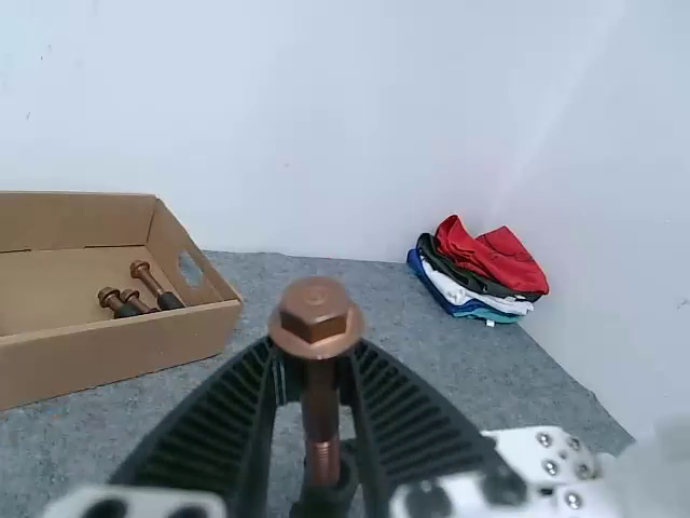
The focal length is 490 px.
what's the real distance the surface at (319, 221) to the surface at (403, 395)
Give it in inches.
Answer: 23.1 inches
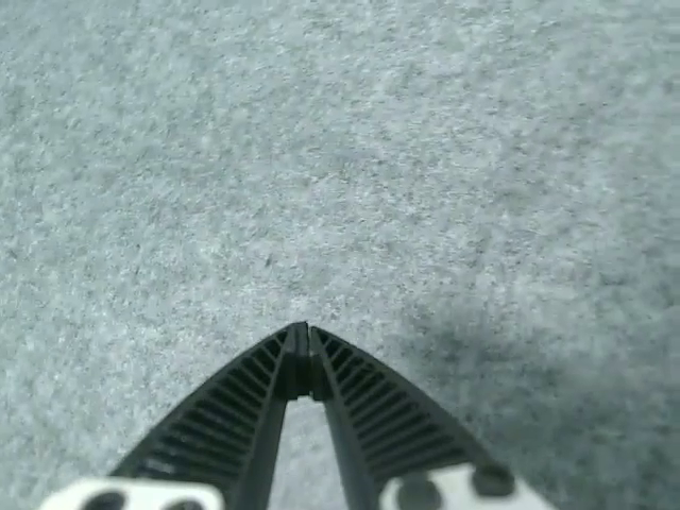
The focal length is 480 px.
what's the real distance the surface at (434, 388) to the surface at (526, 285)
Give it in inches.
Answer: 1.9 inches
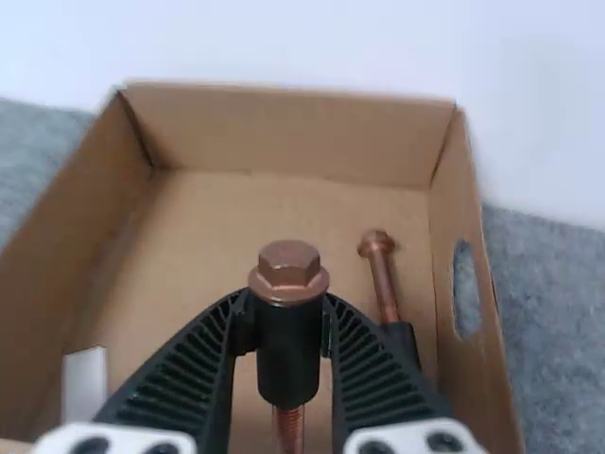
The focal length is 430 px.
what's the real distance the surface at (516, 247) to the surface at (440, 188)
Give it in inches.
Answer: 2.4 inches
